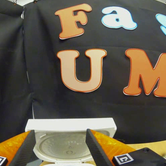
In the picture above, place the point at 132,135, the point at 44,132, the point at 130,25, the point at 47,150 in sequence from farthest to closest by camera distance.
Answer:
the point at 132,135, the point at 130,25, the point at 47,150, the point at 44,132

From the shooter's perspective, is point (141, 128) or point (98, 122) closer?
point (98, 122)

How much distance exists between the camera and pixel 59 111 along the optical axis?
800 millimetres

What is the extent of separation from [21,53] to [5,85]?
13.35 inches

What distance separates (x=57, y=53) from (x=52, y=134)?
0.64 m

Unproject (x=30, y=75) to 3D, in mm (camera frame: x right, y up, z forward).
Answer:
(-423, 71, 805)

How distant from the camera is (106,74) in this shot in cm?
64.0

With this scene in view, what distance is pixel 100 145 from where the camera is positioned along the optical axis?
100 mm

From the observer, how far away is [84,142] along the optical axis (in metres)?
0.26

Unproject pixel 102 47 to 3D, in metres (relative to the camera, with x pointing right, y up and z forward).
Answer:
(0.130, 0.247, 0.618)

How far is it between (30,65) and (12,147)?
2.726ft

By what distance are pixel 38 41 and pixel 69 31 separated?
11.02 inches

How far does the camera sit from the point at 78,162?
300 millimetres

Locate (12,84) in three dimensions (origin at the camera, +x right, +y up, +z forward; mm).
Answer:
(-489, -10, 625)

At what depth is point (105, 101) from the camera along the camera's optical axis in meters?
0.67

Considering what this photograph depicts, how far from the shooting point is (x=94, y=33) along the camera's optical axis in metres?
0.62

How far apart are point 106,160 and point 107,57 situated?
2.031 ft

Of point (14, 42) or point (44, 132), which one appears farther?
point (14, 42)

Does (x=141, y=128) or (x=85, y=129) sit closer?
(x=85, y=129)

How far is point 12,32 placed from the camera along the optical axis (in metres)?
0.61

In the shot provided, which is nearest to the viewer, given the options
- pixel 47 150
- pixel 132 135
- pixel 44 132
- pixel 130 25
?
pixel 44 132

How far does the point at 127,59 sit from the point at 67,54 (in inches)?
15.44

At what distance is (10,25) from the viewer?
581 millimetres
